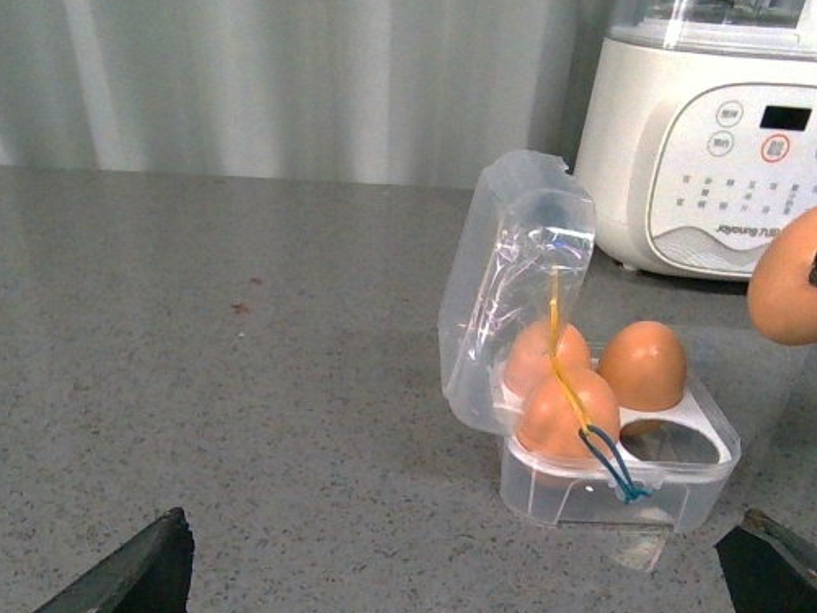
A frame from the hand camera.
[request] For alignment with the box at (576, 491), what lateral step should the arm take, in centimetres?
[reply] 6.4 centimetres to the right, approximately.
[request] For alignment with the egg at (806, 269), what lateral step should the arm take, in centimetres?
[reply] 13.9 centimetres to the right, approximately.
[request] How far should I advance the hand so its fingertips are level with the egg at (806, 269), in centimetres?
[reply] The egg at (806, 269): 14.8 centimetres.
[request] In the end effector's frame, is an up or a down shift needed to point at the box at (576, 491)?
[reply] Move down.
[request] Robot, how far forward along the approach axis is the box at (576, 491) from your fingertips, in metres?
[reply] 0.134 metres along the approach axis.
